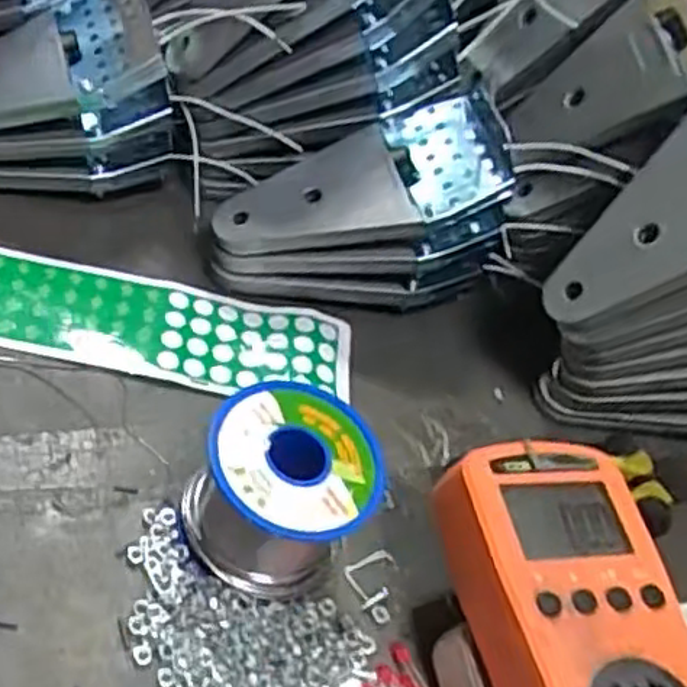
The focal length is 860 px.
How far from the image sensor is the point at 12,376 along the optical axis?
14.56 inches

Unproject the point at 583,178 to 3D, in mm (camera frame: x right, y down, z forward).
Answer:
(111, -79, 450)

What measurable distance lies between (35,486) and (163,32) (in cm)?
23.4

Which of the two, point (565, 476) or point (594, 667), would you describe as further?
point (565, 476)

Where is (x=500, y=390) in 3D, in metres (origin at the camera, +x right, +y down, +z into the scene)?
(0.077, 0.025, 0.465)

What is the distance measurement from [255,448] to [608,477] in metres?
0.13

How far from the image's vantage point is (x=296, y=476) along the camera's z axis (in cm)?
31.6

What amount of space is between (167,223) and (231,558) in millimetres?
210

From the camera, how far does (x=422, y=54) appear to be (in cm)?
44.7

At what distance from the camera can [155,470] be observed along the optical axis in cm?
36.5

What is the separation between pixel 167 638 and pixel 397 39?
11.72 inches

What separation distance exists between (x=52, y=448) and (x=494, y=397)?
8.95 inches

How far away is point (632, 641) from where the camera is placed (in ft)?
1.01

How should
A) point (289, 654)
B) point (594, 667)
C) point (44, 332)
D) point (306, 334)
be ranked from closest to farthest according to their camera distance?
point (594, 667) → point (289, 654) → point (44, 332) → point (306, 334)

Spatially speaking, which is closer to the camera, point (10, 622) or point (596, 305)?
point (10, 622)

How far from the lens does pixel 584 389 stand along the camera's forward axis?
0.45 m

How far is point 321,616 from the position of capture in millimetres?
345

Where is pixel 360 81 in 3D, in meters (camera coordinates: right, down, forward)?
(0.006, -0.132, 0.450)

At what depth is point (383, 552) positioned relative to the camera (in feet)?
1.25

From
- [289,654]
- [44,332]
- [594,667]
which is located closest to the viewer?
[594,667]

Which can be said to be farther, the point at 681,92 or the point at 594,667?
the point at 681,92

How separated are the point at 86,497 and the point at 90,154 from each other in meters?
0.18

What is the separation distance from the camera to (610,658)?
0.984ft
